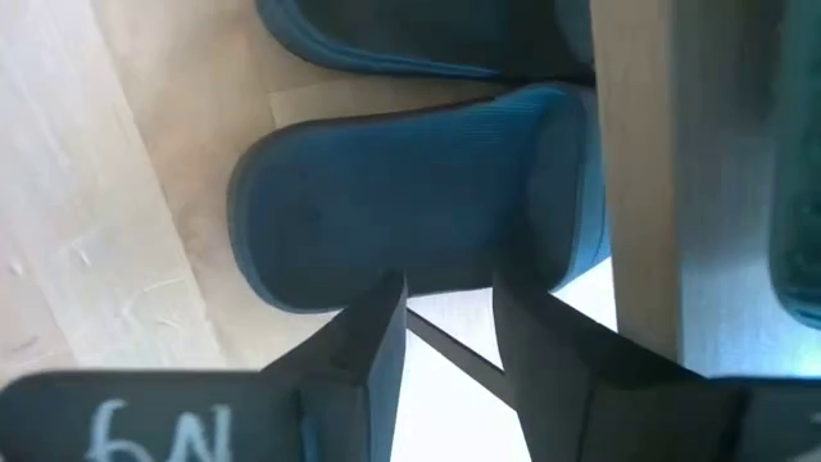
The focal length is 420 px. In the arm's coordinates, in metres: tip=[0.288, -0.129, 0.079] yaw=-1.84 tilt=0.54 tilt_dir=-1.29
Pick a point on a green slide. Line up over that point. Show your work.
Green slide: pixel (411, 218)
Where the gripper would land: (360, 262)
Offset right in the image ≈ 0.022 m
Offset up in the image ≈ 0.018 m
Image right, in the arm's axes = (cos(yaw), sin(yaw)) = (cos(-1.84), sin(-1.84)) = (-0.266, -0.964)
Image up, in the arm's axes = (-sin(yaw), cos(yaw)) = (0.964, -0.266)
Move = offset right × image right + offset up × image up = 0.022 × (-0.266, -0.964) + 0.018 × (0.964, -0.266) = (0.011, -0.026) m
Goal = tip + move = (0.288, -0.129) + (0.011, -0.026) = (0.299, -0.155) m
Distance to move = √(0.011² + (-0.026)²) = 0.028 m
Lined up before moving (within 0.02 m)? 0.028 ≥ 0.02, so no
